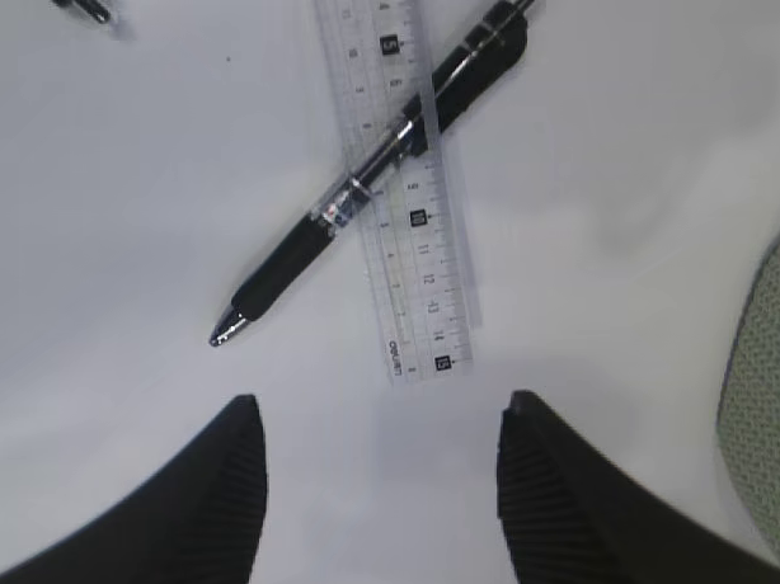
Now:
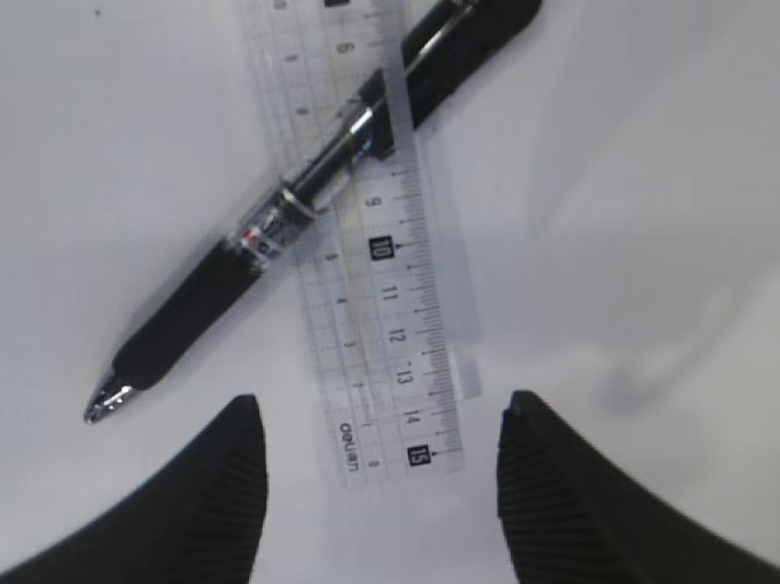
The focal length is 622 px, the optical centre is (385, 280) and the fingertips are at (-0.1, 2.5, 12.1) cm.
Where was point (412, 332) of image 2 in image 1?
[438, 276]
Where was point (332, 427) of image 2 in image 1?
[383, 344]
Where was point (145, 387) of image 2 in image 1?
[255, 318]
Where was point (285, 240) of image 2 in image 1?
[352, 213]
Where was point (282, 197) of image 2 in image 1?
[351, 184]
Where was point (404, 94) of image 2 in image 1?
[434, 112]
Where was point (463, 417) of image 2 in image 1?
[471, 340]
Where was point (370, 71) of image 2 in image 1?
[411, 97]
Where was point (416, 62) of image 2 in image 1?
[441, 90]
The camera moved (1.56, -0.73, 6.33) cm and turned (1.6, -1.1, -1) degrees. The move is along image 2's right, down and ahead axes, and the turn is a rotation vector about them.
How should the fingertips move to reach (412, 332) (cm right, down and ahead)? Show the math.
Same point in image 1: (438, 276)
Lens distortion: small
Without the rotation = (438, 276) rotated by (-1.6, 1.1, 1) degrees = (450, 294)
Parallax in x = 450 − 412 = 38 px
Pixels from centre = 450 − 385 = 65 px
Depth = (focal length × move right − pixels from centre × move ahead) / parallax = (622 × 1.56 − 65 × 6.33) / 38 = (970.32 − 411.45) / 38 = 558.87 / 38 = 14.7 cm
Right of the camera = (x − centre x) × depth / focal length = (412 − 385) × 14.7 / 622 = 0.6 cm
Down from the camera = (y − centre y) × depth / focal length = (332 − 280) × 14.7 / 622 = 1.2 cm
Offset = (right, down, depth) − fingertips = (0.6, 1.2, 14.7) − (-0.1, 2.5, 12.1) = (0.7, -1.3, 2.6) cm
Between the fingers? no
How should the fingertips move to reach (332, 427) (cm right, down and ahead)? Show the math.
Same point in image 1: (383, 344)
Lens distortion: small
Without the rotation = (383, 344) rotated by (-1.6, 1.1, 1) degrees = (394, 362)
Parallax in y = 362 − 427 = -65 px
Pixels from centre = 362 − 280 = 82 px
Depth = (focal length × move down − pixels from centre × move ahead) / parallax = (622 × (-0.73) − 82 × 6.33) / (-65) = (-454.06 − 519.06) / (-65) = -973.12 / (-65) = 15.0 cm
Right of the camera = (x − centre x) × depth / focal length = (332 − 385) × 15.0 / 622 = -1.3 cm
Down from the camera = (y − centre y) × depth / focal length = (427 − 280) × 15.0 / 622 = 3.5 cm
Offset = (right, down, depth) − fingertips = (-1.3, 3.5, 15.0) − (-0.1, 2.5, 12.1) = (-1.2, 1.0, 2.9) cm
Between the fingers? no
